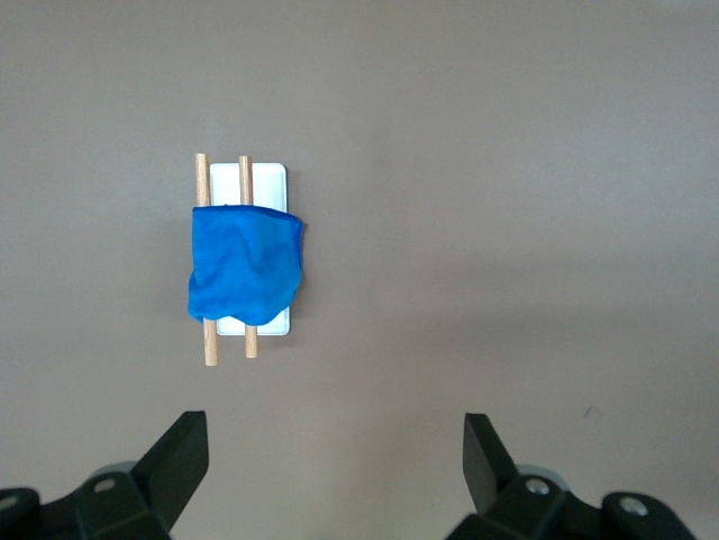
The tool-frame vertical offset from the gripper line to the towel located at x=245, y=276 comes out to 3.2cm up.
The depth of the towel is 49.5cm.
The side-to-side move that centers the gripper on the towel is 12.4cm left.
